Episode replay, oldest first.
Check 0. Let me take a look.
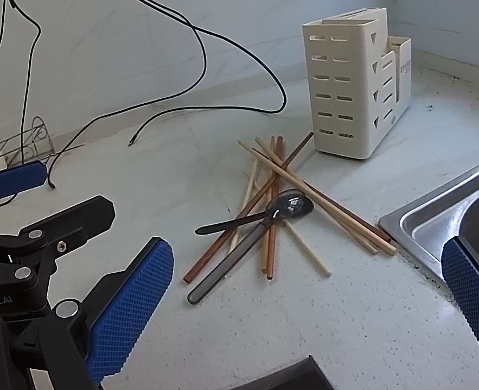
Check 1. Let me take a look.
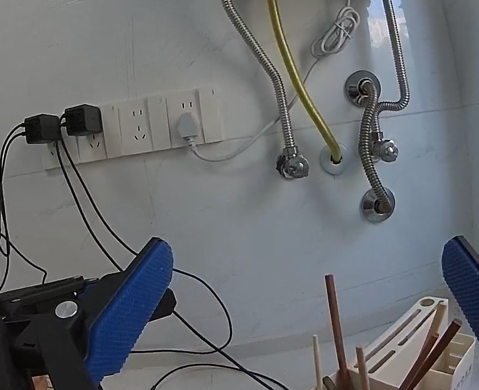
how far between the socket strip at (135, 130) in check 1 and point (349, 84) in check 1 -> 0.369 m
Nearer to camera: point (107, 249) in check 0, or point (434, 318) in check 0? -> point (434, 318) in check 0
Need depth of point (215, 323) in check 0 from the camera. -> 0.253 m
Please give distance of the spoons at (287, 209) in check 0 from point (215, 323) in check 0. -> 0.135 m
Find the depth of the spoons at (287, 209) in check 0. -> 0.330 m
